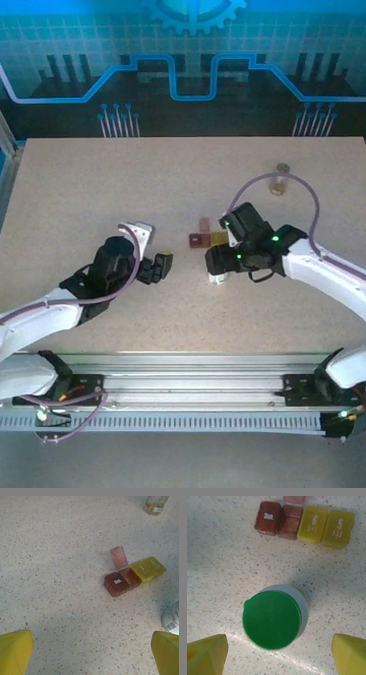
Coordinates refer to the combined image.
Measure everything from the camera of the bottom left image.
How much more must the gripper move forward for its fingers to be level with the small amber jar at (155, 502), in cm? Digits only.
37.7
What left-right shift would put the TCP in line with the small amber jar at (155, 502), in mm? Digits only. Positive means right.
168
